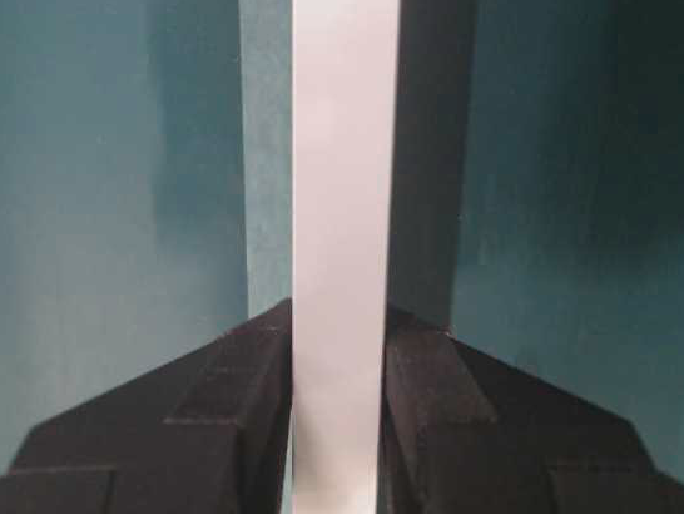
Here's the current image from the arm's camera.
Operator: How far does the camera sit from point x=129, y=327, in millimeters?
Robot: 174 millimeters
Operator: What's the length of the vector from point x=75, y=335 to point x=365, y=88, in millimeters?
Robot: 95 millimeters
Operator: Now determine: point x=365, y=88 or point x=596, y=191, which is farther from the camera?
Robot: point x=596, y=191
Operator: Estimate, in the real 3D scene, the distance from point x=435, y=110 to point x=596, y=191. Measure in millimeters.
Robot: 36 millimeters
